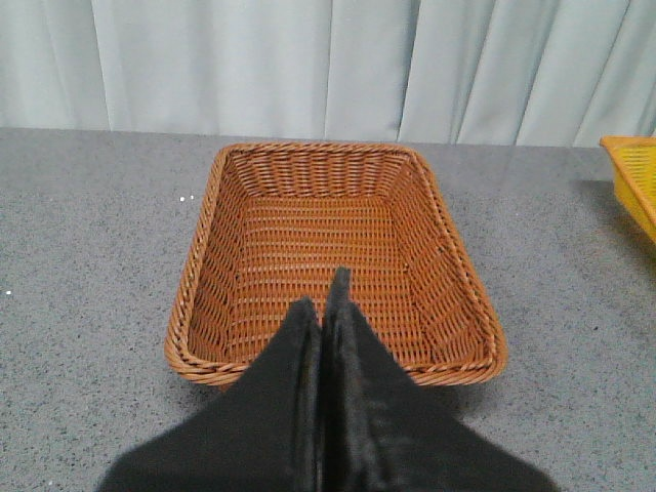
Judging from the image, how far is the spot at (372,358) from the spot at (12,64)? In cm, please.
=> roughly 77.8 cm
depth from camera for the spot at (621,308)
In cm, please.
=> roughly 50.1 cm
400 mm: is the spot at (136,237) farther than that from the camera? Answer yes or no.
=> yes
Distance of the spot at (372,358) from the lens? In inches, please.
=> roughly 3.5 in
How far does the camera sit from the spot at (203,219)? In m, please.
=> roughly 0.468 m
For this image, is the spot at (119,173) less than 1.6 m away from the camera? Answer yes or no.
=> yes
